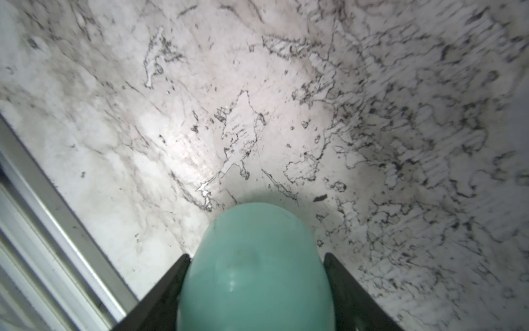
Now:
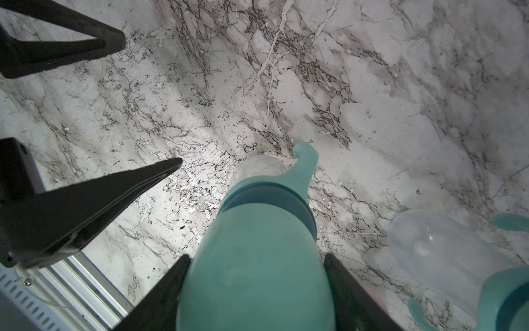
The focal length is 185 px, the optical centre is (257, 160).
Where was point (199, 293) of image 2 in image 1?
on the gripper
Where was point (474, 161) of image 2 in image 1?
out of view
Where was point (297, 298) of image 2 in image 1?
moved
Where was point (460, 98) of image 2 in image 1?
out of view
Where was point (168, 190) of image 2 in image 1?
[311, 100]
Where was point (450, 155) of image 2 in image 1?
out of view
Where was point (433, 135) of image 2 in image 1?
out of view
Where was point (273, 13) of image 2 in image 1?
out of view
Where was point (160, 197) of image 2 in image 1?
[288, 115]
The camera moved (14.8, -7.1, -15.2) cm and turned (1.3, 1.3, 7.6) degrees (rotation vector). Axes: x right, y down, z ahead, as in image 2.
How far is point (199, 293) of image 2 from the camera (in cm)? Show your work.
In image 1: it moves with the camera, so can't triangulate
Depth by eye: about 7.2 cm
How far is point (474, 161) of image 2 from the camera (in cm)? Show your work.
In image 1: out of view, so can't triangulate
Depth by eye: about 24.7 cm
